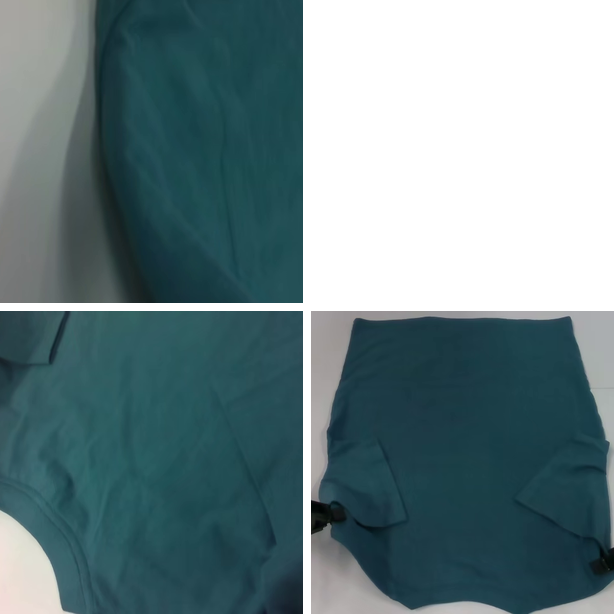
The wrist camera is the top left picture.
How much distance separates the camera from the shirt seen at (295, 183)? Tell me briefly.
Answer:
Estimated at 353 mm.
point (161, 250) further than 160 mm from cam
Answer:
Yes
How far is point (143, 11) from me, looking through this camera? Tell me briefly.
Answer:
I'd say 257 mm.
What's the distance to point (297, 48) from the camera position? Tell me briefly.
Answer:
It's roughly 409 mm from the lens.
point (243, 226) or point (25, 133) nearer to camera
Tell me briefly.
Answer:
The closer one is point (25, 133).
